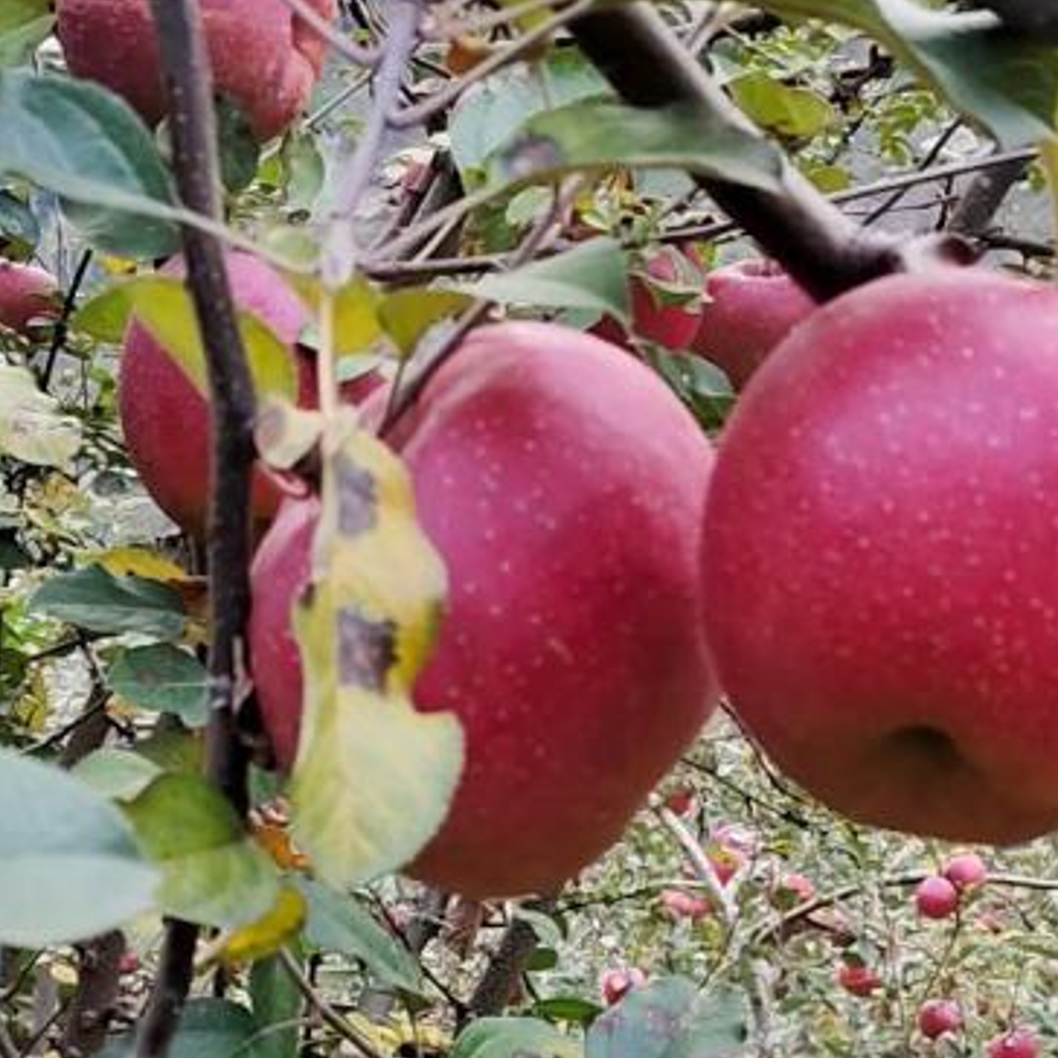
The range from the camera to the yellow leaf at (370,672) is 0.492m.
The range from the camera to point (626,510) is 0.667m.
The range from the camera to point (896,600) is 0.594m.
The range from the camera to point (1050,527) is 0.594m.
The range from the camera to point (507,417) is 0.661m.
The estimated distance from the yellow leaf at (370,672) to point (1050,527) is 0.162m.
